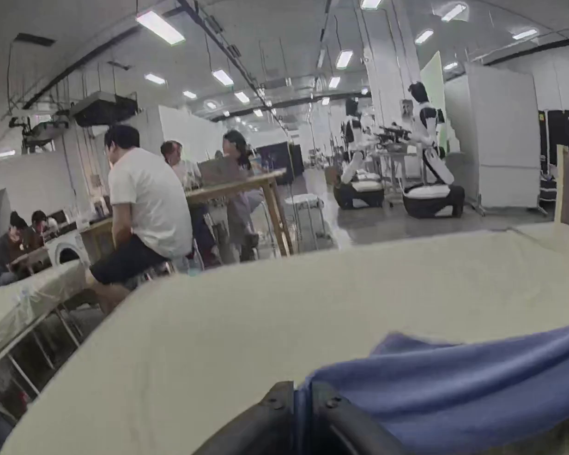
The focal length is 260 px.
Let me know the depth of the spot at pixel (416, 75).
4.74 meters
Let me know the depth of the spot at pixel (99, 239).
1.91 meters
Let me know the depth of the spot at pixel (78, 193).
5.81 meters
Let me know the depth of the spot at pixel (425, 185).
2.74 meters
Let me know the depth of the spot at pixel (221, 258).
2.68 meters
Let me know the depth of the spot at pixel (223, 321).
0.63 meters
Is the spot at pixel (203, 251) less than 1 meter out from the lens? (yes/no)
No
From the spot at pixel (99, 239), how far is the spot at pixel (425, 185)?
3.33 meters
